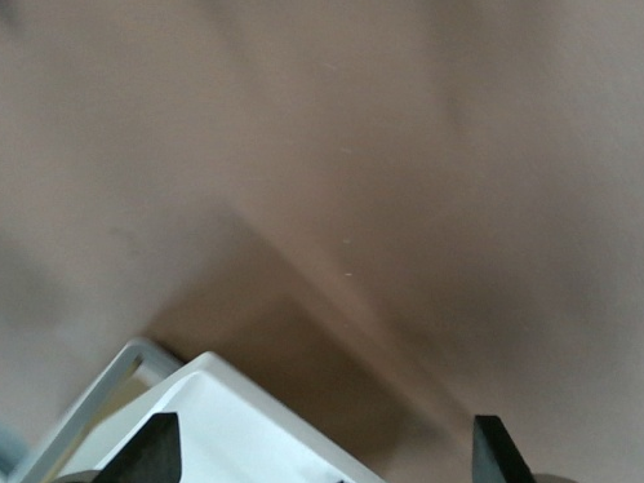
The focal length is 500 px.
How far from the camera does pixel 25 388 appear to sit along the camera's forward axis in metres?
0.633

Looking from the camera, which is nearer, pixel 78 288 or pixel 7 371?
pixel 78 288

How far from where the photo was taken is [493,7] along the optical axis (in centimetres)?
19.1

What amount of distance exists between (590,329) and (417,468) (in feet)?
0.728

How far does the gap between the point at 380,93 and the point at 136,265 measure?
0.800 feet

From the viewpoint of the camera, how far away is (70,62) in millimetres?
290

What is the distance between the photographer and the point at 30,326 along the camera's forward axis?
52.0 centimetres

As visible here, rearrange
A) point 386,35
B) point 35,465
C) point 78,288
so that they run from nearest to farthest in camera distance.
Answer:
point 386,35, point 35,465, point 78,288

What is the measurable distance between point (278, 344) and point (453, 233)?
0.179m

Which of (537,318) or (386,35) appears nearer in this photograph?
(386,35)

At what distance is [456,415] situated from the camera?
35.5 centimetres

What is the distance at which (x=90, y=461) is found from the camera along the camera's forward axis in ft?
1.088

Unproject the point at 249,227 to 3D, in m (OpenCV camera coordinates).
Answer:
(-0.044, -0.008, 0.316)

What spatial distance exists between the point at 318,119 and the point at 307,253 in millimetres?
91

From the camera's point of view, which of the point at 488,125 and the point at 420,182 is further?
the point at 420,182

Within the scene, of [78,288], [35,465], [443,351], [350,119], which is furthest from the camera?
[78,288]

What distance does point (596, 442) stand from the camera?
316mm

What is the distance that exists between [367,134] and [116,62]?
142mm

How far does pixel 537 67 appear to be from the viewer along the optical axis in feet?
0.647

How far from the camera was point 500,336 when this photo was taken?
29.2 centimetres

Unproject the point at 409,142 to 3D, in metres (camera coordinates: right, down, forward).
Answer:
(0.042, -0.048, 0.239)

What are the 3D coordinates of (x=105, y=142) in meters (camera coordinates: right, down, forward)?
(-0.133, -0.061, 0.319)
